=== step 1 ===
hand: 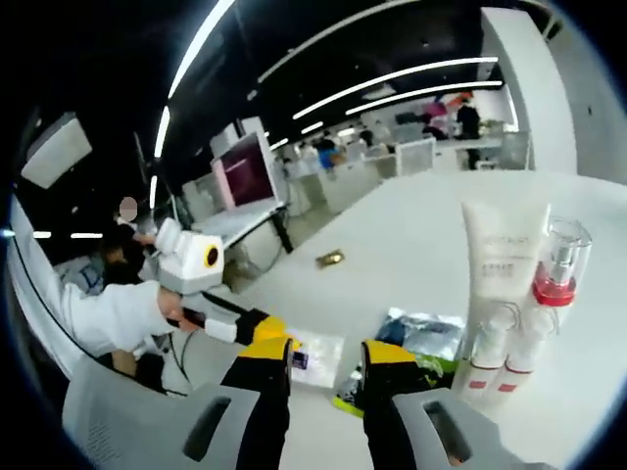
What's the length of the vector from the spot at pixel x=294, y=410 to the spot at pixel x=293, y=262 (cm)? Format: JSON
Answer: {"result_cm": 38.3}
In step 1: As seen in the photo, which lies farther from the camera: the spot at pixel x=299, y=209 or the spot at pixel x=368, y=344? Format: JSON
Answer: {"result": "spot at pixel x=299, y=209"}
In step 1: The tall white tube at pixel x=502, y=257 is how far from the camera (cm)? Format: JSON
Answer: {"result_cm": 9.2}
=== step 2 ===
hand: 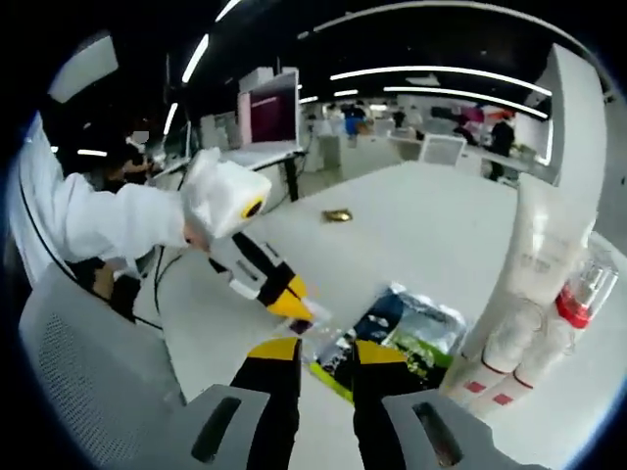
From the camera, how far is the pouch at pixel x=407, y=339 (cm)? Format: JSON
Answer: {"result_cm": 19.3}
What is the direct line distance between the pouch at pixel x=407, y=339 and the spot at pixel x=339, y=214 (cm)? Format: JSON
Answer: {"result_cm": 31.2}
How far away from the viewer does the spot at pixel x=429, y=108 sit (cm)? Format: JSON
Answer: {"result_cm": 278.1}
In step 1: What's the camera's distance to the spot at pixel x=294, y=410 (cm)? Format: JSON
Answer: {"result_cm": 18.2}
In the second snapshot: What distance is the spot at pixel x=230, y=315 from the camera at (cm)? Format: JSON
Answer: {"result_cm": 24.1}
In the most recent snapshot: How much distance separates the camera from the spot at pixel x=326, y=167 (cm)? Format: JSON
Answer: {"result_cm": 343.9}
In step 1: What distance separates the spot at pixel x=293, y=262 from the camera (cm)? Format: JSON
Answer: {"result_cm": 53.3}
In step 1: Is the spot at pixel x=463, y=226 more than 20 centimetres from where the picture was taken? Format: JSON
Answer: {"result": true}
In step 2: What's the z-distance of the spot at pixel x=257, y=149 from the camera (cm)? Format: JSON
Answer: {"result_cm": 63.2}
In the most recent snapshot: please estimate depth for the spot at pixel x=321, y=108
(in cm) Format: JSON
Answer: {"result_cm": 351.6}
